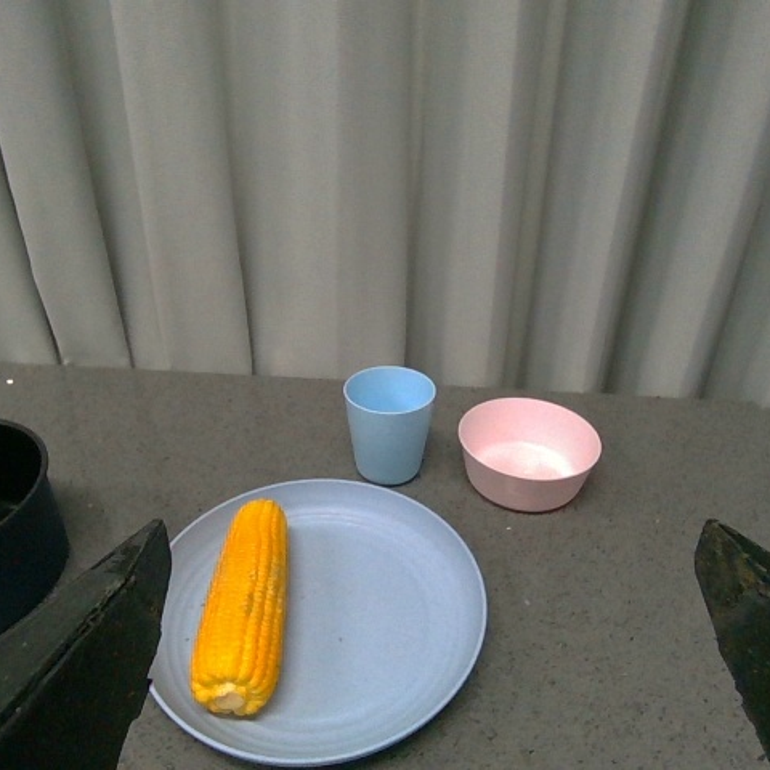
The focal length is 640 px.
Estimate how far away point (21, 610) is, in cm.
43.4
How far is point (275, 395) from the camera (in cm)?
69.7
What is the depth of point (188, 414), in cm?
66.4
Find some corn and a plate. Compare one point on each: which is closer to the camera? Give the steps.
Corn: at (236, 650), depth: about 35.7 cm
Plate: at (387, 586), depth: about 45.4 cm
Compare the depths: 35.7 < 45.4
Answer: corn
